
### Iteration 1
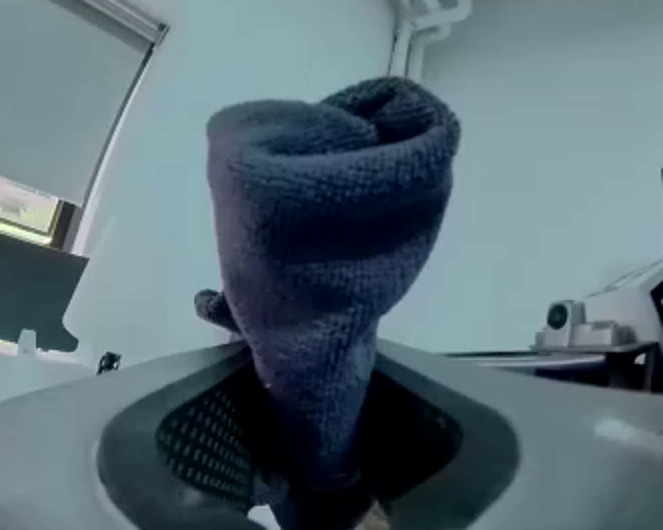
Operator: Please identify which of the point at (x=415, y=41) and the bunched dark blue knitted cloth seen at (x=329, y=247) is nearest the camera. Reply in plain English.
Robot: Pretty sure it's the bunched dark blue knitted cloth seen at (x=329, y=247).
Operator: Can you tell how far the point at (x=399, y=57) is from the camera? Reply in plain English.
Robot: Close to 1.41 m.
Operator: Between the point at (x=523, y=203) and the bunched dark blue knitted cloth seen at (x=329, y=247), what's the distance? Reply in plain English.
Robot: It's about 1.47 m.
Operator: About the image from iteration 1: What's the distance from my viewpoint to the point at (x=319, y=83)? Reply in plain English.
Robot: About 1.10 m from the camera.

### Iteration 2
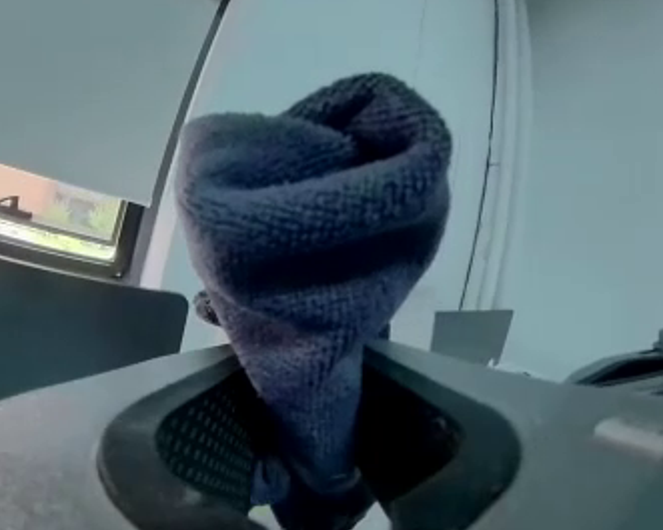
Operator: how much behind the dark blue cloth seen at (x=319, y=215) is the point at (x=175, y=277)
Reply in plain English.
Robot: 0.42 m behind.
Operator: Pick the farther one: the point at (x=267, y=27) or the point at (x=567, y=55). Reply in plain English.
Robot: My answer is the point at (x=567, y=55).
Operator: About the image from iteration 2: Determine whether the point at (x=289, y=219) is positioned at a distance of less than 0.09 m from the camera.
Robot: Yep.

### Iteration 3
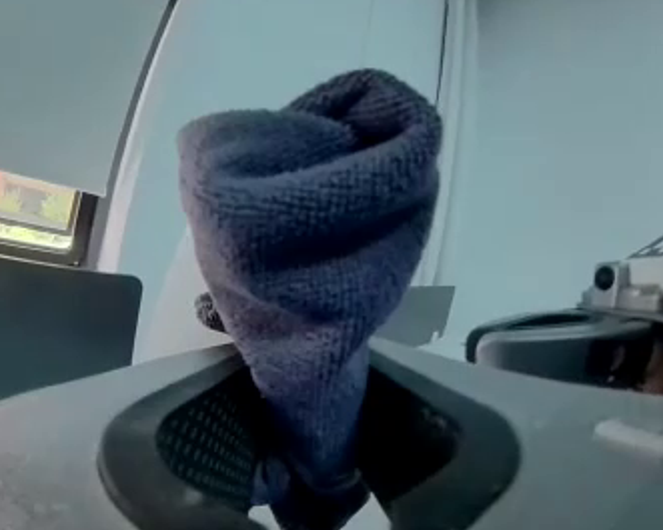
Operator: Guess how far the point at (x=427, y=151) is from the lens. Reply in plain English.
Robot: Looks like 0.06 m.
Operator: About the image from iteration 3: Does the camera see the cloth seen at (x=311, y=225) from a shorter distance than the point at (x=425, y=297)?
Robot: Yep.
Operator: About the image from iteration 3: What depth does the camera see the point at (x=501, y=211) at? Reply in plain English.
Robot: 1.19 m.
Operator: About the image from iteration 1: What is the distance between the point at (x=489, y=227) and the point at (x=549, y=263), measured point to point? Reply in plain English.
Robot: Close to 0.30 m.
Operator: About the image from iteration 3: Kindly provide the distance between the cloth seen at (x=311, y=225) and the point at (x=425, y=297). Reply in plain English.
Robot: Close to 1.07 m.
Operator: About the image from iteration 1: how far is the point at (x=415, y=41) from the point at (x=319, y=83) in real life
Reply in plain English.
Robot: Close to 0.94 m.
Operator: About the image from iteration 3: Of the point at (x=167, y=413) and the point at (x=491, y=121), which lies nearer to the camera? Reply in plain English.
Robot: The point at (x=167, y=413), it seems.
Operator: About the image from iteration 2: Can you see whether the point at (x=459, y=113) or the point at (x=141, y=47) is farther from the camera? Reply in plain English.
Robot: The point at (x=459, y=113), by depth.
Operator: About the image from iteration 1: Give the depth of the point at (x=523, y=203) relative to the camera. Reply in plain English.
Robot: Its depth is about 1.23 m.
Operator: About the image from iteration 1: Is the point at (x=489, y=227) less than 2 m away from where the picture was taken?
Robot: Yep.
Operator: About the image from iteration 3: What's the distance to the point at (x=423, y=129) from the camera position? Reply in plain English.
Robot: Around 0.06 m.
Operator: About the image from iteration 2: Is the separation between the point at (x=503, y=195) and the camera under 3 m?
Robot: Yep.
